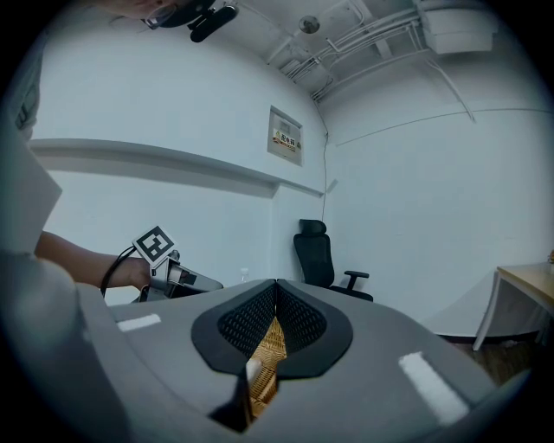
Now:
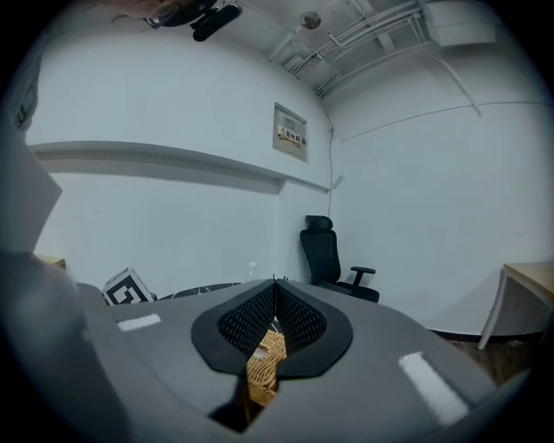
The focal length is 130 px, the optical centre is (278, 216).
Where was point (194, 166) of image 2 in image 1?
[187, 168]
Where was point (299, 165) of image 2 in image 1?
[293, 169]
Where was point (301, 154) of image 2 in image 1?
[296, 158]
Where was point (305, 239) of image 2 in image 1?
[299, 243]
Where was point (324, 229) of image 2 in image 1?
[317, 233]
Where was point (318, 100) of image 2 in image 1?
[314, 105]
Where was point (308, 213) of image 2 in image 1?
[302, 217]
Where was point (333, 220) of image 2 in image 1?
[327, 224]
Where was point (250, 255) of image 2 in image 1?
[243, 259]
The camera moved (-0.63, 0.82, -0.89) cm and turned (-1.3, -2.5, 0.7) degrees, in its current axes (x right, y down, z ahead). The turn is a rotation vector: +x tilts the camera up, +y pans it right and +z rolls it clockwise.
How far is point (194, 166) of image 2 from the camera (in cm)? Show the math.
Same point in image 1: (187, 168)
Lens distortion: too large to triangulate
Estimated depth: about 77.3 cm
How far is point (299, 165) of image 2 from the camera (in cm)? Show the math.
Same point in image 1: (293, 169)
Lens distortion: small
With the camera's turn undone = (293, 169) rotated by (1.3, 2.5, -0.7) degrees = (298, 165)
Shift in x = 298 - 299 = -1 px, too small to triangulate
Estimated depth: about 113.8 cm
